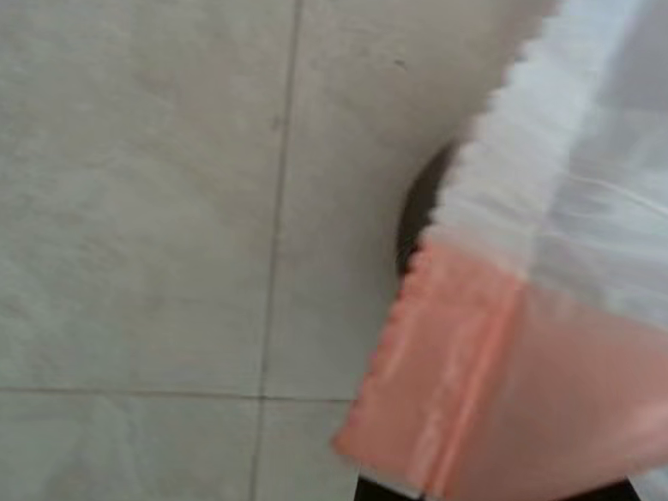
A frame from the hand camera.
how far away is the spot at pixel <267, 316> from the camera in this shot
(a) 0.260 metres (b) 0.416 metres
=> (b) 0.416 metres
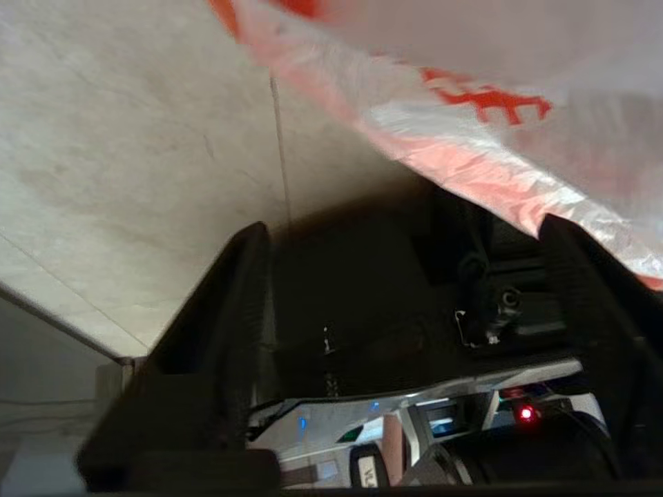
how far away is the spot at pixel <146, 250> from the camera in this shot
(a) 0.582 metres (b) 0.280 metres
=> (a) 0.582 metres
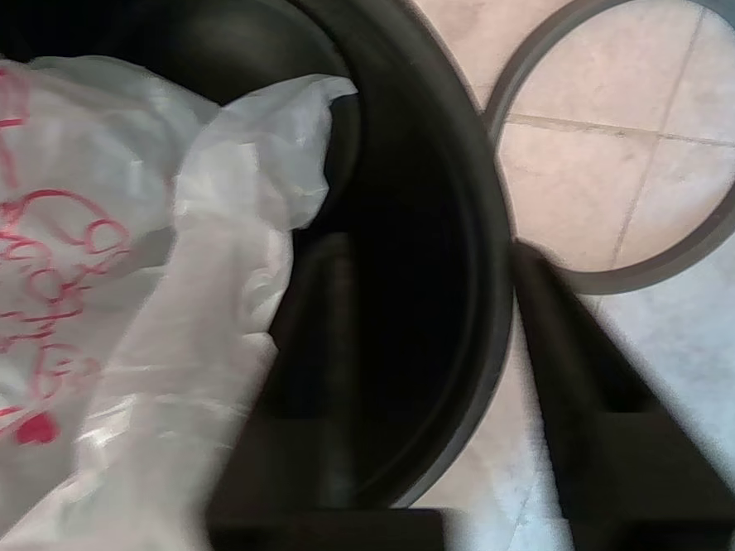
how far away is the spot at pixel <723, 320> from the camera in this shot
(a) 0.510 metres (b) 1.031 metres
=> (a) 0.510 metres
